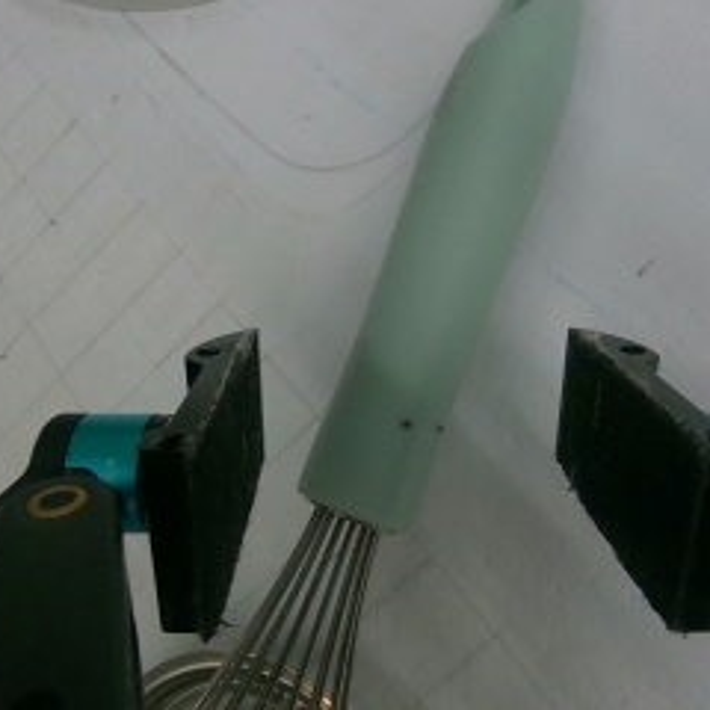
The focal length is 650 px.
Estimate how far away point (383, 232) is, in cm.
14.8
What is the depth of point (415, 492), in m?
0.11
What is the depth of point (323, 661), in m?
0.13
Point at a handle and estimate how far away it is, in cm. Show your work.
Pixel: (495, 119)
Endpoints: (393, 232), (501, 273)
Apparent size = √((501 − 393)² + (273 − 232)²) = 116 px
True size ≈ 2.2 cm
Depth = focal length × true size / apparent size = 650 × 2.2 / 116 = 12.3 cm
